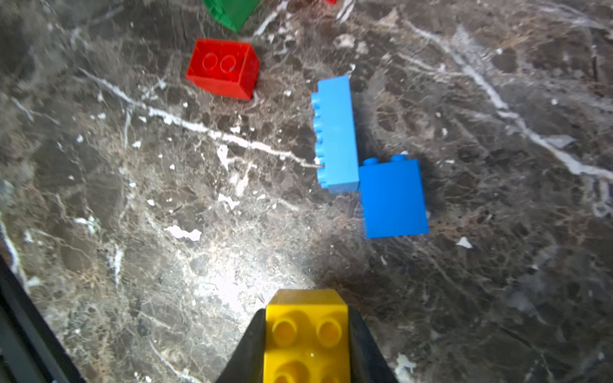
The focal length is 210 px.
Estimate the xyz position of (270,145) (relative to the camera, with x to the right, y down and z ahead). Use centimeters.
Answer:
(-2.6, -3.8, 17.1)

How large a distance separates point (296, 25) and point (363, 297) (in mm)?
207

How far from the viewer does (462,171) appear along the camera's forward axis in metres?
0.14

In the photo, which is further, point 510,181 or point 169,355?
point 169,355

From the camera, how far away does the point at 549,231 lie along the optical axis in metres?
0.13

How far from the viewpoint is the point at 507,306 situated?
0.13m

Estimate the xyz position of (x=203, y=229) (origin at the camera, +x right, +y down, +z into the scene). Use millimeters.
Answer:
(-80, 24, 172)

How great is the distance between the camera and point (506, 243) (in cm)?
13.3

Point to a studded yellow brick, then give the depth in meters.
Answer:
(306,334), 0.080 meters

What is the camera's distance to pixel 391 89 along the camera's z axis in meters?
0.16

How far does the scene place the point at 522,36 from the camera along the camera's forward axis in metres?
0.15

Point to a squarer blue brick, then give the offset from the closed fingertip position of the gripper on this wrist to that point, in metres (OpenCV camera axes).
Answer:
[393, 199], offset (0.050, -0.049, 0.025)

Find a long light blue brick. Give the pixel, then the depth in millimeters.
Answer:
(335, 136), 130 millimeters

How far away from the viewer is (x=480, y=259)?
13.4 cm

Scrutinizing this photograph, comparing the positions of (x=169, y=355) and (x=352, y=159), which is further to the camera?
(x=169, y=355)

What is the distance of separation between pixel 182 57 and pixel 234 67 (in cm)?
7.7

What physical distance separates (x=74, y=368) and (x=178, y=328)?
102mm

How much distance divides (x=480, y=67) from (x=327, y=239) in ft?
0.51

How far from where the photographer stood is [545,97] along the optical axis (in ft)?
0.46

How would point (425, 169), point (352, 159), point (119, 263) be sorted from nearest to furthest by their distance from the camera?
point (352, 159)
point (425, 169)
point (119, 263)
